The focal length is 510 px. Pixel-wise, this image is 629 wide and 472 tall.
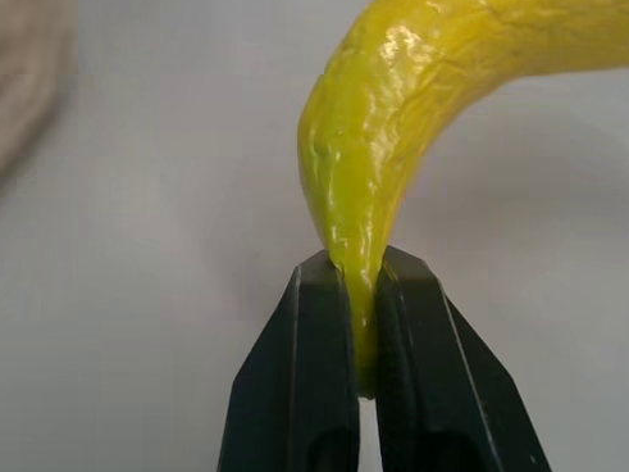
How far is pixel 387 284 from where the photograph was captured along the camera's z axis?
0.245ft

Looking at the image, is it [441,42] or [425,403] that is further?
[441,42]

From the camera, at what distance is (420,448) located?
59 mm

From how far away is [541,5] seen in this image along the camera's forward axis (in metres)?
0.092

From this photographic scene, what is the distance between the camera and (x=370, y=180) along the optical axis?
8.2cm

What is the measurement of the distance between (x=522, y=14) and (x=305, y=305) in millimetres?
68

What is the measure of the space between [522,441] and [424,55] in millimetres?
62

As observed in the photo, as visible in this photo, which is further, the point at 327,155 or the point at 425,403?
the point at 327,155

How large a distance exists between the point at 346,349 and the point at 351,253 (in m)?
0.020

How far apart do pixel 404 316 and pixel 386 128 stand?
32mm

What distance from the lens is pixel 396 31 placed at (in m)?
0.086

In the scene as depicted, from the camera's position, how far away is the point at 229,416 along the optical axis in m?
0.062

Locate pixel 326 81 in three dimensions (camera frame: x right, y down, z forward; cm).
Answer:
(0.2, -2.7, 8.8)

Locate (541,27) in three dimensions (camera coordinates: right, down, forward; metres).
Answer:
(0.044, -0.040, 0.096)

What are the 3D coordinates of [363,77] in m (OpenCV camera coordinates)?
(0.008, -0.027, 0.084)

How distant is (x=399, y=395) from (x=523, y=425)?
1.5 cm

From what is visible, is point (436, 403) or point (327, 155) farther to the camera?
point (327, 155)

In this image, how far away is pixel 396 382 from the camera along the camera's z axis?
2.64 inches

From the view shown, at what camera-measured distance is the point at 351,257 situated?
8.1 cm

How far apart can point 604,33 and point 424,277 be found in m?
0.070

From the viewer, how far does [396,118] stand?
0.279 ft
